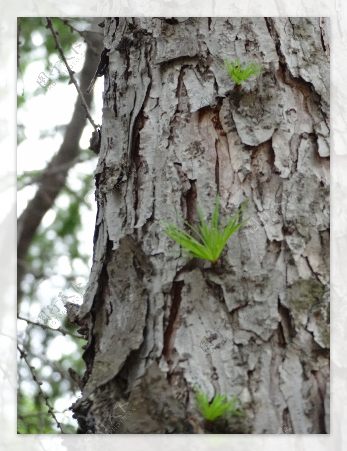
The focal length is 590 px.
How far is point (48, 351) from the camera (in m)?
0.499
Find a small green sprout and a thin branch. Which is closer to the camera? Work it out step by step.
Small green sprout: pixel (205, 235), depth ≈ 41.6 cm
Thin branch: pixel (71, 73), depth ≈ 50.3 cm
Comparison: 41.6 < 50.3
Answer: small green sprout
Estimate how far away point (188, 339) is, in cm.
40.4
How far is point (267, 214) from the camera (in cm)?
42.4
